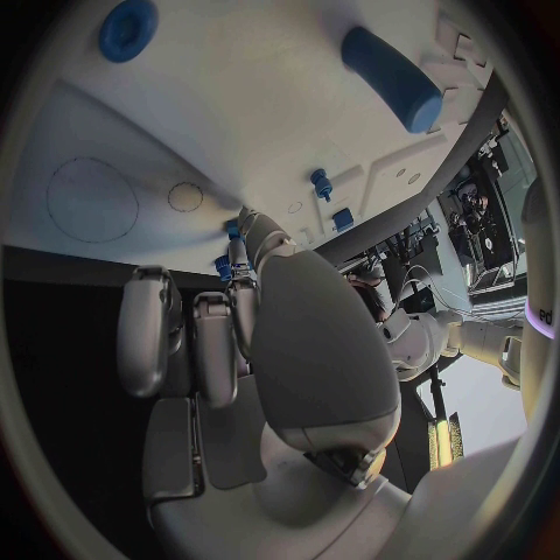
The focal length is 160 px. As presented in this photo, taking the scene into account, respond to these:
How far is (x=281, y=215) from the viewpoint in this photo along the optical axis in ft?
0.508

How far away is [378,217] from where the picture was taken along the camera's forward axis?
0.279 meters

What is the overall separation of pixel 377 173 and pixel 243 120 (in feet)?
0.454

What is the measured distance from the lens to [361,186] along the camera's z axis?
141 mm

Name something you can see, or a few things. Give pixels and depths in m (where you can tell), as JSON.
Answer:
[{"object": "blue ring", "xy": [126, 28]}, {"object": "cylinder", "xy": [391, 78]}, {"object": "board", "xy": [270, 118], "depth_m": 0.056}]

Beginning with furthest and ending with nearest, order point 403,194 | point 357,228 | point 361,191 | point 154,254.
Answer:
point 357,228 → point 403,194 → point 361,191 → point 154,254

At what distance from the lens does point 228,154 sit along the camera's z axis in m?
0.065

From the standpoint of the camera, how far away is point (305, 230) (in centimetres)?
20.6

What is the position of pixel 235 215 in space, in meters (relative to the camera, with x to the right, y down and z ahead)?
(-0.035, -0.044, 0.127)

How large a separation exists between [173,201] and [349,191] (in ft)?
0.509

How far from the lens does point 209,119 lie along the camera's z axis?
0.151ft

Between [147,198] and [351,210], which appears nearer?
[147,198]

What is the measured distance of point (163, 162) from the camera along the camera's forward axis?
6.1 centimetres

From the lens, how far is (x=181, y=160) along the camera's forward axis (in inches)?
2.59

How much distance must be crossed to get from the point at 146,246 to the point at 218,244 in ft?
0.234

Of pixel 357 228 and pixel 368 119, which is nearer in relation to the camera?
pixel 368 119

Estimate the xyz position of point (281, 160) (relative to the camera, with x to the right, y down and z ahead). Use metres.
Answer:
(0.004, -0.065, 0.094)
